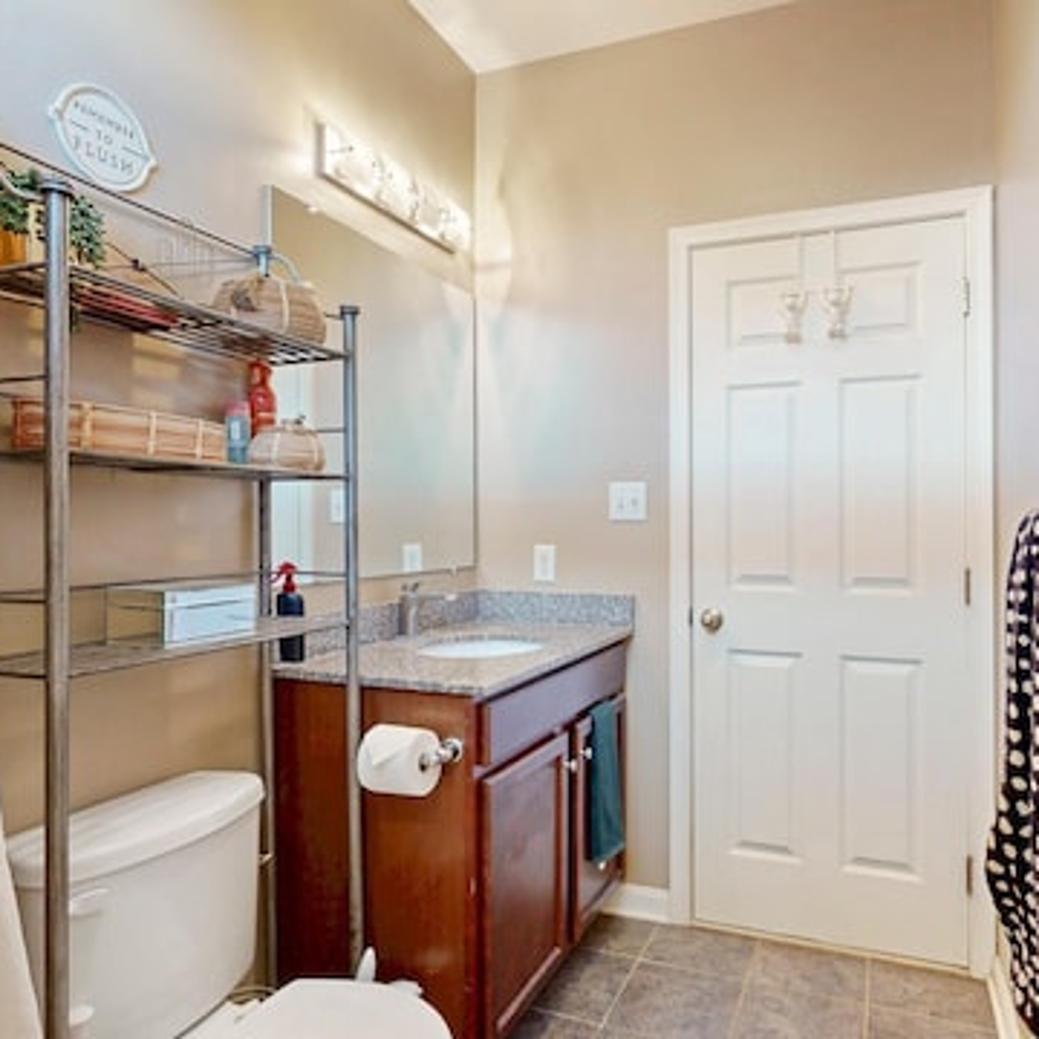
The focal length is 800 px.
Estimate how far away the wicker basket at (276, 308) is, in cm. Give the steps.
Edge pixels: (219, 287), (326, 324)
True size ~ 21.6 cm
Apparent size = sqrt((326 - 219)**2 + (324 - 287)**2) = 113 px
Distance = focal length * true size / apparent size = 800 * 21.6 / 113 = 152.9 cm
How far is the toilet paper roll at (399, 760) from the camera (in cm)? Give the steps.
Edge pixels: (356, 761), (442, 761)
True size ~ 16.6 cm
Apparent size = 442 - 356 = 86 px
Distance = focal length * true size / apparent size = 800 * 16.6 / 86 = 154.4 cm
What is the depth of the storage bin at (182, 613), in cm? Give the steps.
Edge pixels: (105, 617), (257, 609)
True size ~ 25.8 cm
Apparent size = sqrt((257 - 105)**2 + (617 - 609)**2) = 152 px
Distance = focal length * true size / apparent size = 800 * 25.8 / 152 = 135.8 cm
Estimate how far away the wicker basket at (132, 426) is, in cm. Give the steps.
Edge pixels: (11, 422), (227, 438)
True size ~ 34.0 cm
Apparent size = sqrt((227 - 11)**2 + (438 - 422)**2) = 217 px
Distance = focal length * true size / apparent size = 800 * 34.0 / 217 = 125.3 cm
